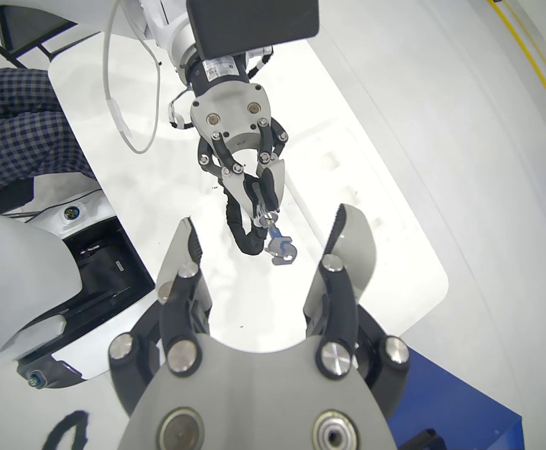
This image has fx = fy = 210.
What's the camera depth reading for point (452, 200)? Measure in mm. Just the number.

1185

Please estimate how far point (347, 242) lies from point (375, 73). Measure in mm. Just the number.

1566

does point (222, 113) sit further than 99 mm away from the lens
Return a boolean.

true

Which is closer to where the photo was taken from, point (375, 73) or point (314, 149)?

point (314, 149)

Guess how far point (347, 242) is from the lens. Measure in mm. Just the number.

90

